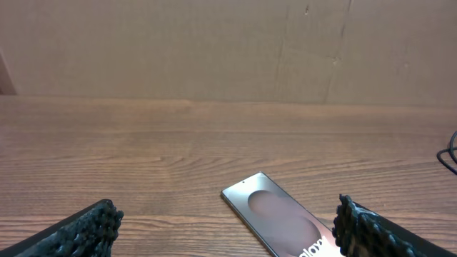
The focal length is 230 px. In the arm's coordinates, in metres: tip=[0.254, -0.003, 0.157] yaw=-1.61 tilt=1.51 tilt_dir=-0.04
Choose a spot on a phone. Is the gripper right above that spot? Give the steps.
Phone: pixel (289, 231)
Spot straight below the gripper: below the image
Offset right in the image ≈ 0.086 m
Offset up in the image ≈ 0.117 m
Image right, in the arm's axes = (cos(yaw), sin(yaw)) = (cos(-1.61), sin(-1.61)) = (-0.039, -0.999)
Image up, in the arm's axes = (-sin(yaw), cos(yaw)) = (0.999, -0.039)
Move = offset right · image right + offset up · image up = 0.086 · (-0.039, -0.999) + 0.117 · (0.999, -0.039) = (0.114, -0.090) m
New position = tip + move = (0.254, -0.003) + (0.114, -0.090) = (0.368, -0.093) m
Distance to move = √(0.114² + (-0.090)²) = 0.145 m
Lined up (within 0.02 m)? 0.145 ≥ 0.02, so no
